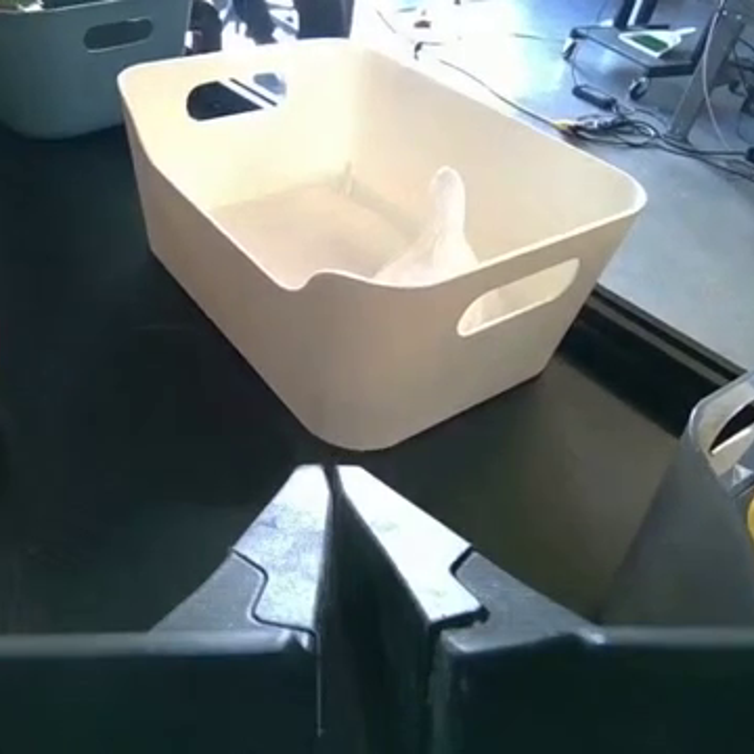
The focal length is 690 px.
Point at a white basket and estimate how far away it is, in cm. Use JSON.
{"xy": [279, 187], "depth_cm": 38.4}
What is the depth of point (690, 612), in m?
0.165
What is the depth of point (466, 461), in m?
0.258
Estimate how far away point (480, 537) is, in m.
0.234
